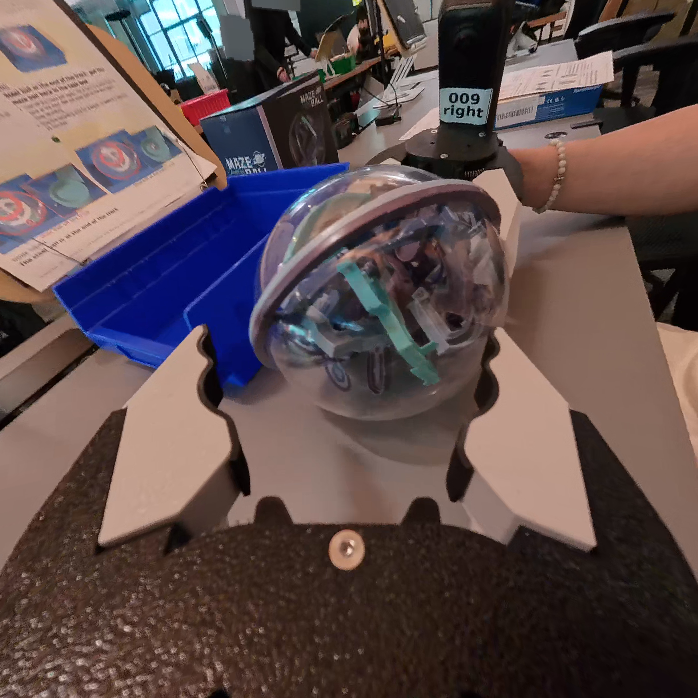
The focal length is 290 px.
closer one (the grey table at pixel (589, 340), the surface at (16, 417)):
grey table at pixel (589, 340)
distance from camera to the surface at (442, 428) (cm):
21.2
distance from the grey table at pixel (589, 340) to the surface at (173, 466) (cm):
28.9
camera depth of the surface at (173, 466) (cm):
6.7
